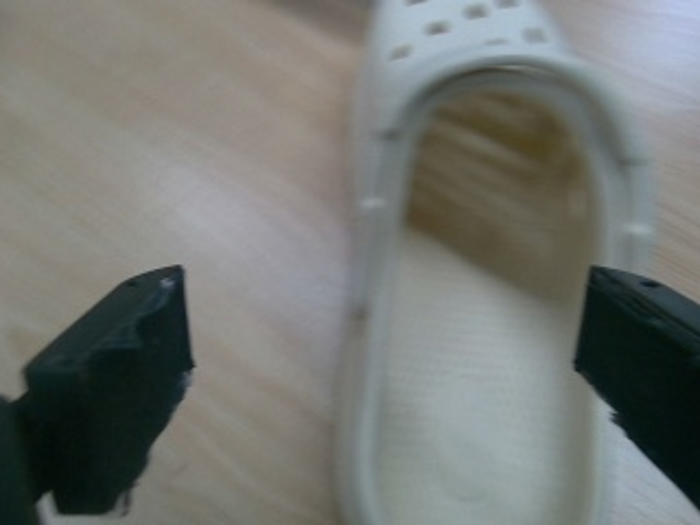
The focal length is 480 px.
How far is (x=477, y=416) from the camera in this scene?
0.643 ft

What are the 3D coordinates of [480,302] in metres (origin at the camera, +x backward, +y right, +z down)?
(-0.217, 0.059, 0.018)

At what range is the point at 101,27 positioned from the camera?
30.0cm

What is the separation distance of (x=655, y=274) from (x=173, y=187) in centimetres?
24.1

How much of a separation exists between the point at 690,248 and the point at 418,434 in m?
0.16

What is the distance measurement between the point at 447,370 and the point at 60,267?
190 millimetres

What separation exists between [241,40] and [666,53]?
0.826ft

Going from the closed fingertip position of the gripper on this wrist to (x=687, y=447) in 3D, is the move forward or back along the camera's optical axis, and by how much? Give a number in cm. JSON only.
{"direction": "back", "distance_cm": 4.3}

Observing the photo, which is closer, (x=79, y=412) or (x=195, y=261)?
(x=79, y=412)

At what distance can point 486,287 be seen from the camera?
219 millimetres

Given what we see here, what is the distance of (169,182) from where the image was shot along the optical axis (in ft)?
0.81

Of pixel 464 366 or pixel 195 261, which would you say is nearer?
pixel 464 366

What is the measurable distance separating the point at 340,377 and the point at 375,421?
2.4 cm

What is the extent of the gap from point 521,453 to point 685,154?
182mm

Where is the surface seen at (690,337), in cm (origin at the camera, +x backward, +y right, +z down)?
(-7.0, 5.0, 1.1)

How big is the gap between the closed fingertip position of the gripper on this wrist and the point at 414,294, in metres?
0.11

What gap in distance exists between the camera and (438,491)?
0.611 feet

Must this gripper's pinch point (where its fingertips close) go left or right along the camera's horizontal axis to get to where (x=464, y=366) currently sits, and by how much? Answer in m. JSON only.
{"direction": "right", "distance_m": 0.043}

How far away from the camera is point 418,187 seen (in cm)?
23.9

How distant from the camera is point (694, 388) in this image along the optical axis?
68 millimetres

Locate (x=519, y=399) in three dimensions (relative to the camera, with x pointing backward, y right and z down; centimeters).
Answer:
(-19.8, 7.0, 5.7)

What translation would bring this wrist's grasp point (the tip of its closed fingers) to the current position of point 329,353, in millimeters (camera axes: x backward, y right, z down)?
(-97, -16, 32)

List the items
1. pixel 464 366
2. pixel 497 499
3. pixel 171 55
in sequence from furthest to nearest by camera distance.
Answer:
pixel 171 55 → pixel 464 366 → pixel 497 499

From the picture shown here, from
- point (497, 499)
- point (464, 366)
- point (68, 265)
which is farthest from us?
point (68, 265)

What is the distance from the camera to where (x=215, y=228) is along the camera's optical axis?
0.775 feet

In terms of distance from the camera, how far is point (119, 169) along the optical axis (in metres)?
0.25

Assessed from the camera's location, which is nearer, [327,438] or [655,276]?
[327,438]
